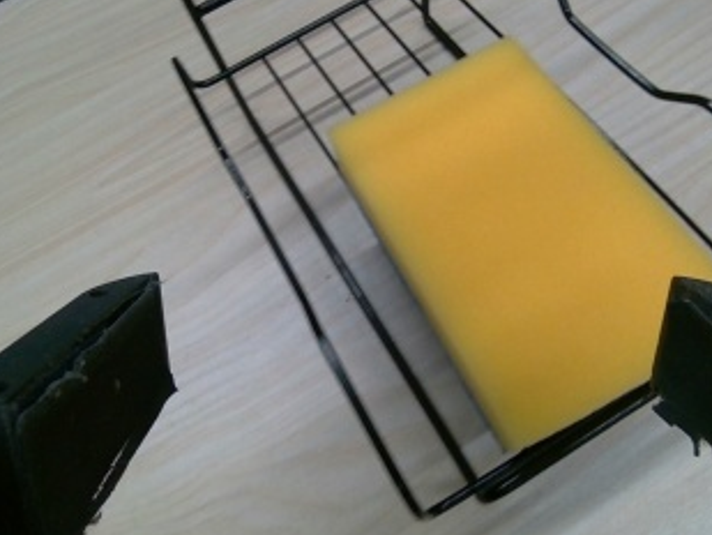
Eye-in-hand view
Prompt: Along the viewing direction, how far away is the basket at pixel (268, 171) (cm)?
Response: 24.0 cm

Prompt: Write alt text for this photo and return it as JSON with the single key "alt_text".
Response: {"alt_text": "A yellow sponge-like block on a black wire rack, seen between two dark gripper jaws above a pale wood-grain surface."}

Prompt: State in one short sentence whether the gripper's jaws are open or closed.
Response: The gripper's jaws are open.

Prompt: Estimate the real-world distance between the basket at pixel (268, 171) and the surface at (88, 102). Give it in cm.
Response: 12.2 cm

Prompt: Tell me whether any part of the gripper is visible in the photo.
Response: Yes, parts of it are.

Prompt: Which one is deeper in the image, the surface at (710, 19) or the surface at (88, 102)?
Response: the surface at (88, 102)

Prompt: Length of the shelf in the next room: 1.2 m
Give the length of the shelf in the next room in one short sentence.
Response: The shelf in the next room is 1.2 m long.

